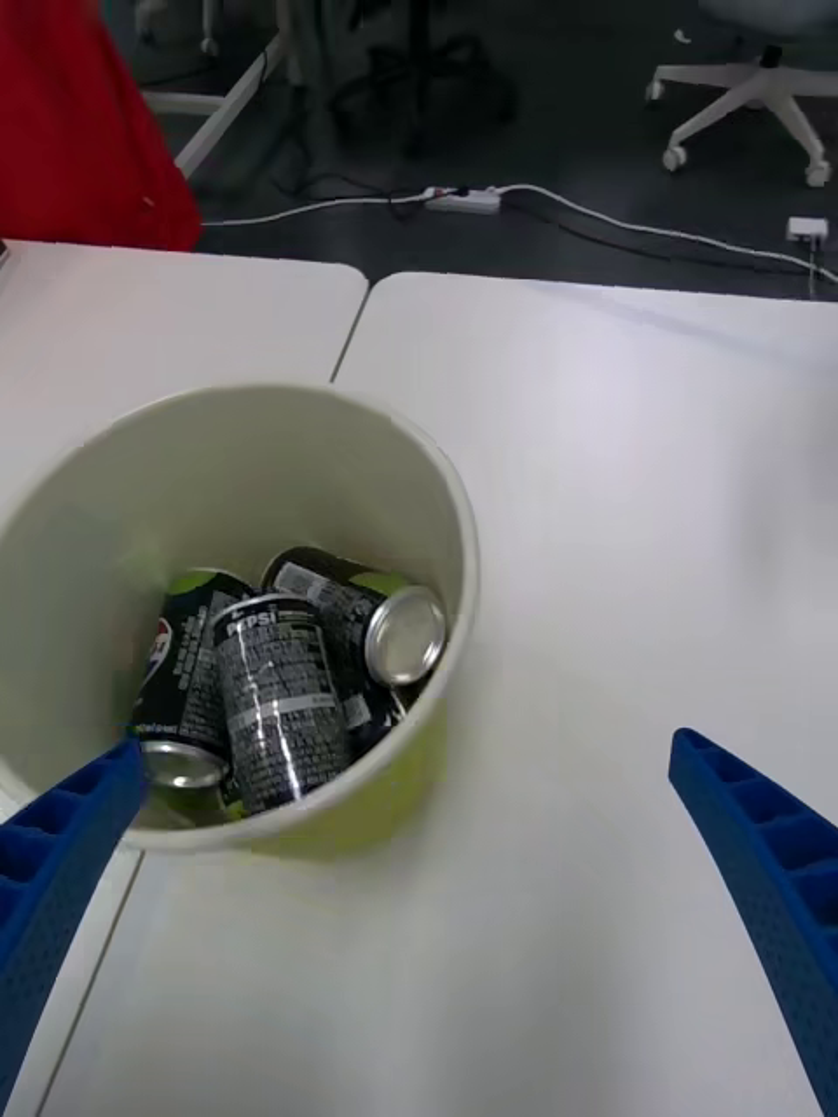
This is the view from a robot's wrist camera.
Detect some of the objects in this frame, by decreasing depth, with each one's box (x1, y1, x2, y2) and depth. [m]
office chair: [330, 0, 517, 155]; 2.579 m
white power adapter: [426, 188, 501, 215]; 2.105 m
white power strip: [203, 183, 838, 284]; 2.102 m
white power adapter: [786, 216, 829, 248]; 1.871 m
white bucket: [0, 384, 478, 852]; 0.360 m

